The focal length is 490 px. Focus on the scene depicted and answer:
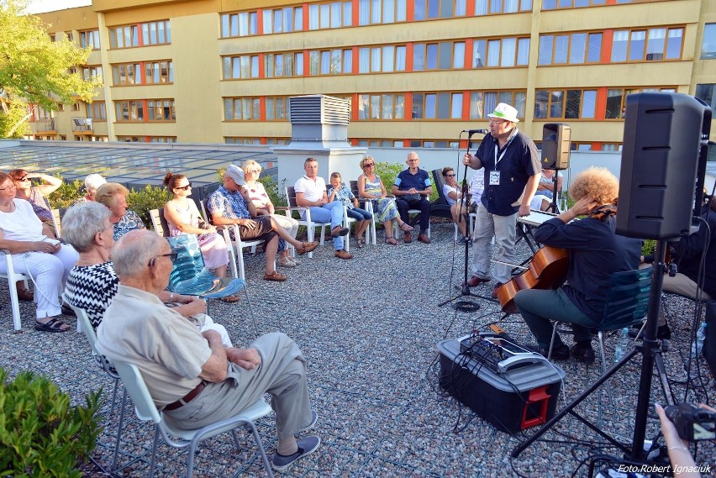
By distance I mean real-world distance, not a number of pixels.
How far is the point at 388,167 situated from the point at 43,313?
280 inches

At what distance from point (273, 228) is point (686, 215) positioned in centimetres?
435

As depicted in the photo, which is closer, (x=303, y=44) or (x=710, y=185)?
(x=710, y=185)

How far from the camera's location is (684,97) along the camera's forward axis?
2.03 m

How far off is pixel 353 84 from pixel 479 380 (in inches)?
952

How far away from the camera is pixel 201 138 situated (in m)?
29.6

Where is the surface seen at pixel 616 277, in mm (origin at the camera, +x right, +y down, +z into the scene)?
(1518, 227, 2895)

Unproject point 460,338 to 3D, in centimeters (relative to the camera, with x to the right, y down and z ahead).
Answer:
(66, 65, 320)

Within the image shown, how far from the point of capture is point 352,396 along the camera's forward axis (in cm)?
312

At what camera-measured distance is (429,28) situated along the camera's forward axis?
2330 centimetres

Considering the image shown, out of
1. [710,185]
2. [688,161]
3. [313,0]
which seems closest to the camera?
[688,161]

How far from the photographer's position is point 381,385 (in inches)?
128

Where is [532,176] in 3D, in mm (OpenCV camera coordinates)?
(1675, -597, 4730)

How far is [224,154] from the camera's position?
1241cm

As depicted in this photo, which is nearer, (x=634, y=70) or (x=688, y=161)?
(x=688, y=161)

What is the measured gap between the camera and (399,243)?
300 inches

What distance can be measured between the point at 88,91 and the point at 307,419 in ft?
87.3

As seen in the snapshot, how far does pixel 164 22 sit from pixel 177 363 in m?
32.6

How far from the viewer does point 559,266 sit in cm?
345

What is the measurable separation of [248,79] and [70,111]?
50.7 feet

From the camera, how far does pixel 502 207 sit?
4934mm

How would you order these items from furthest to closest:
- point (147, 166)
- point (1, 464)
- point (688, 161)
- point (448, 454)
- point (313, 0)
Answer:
point (313, 0) → point (147, 166) → point (448, 454) → point (688, 161) → point (1, 464)

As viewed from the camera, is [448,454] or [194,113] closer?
[448,454]
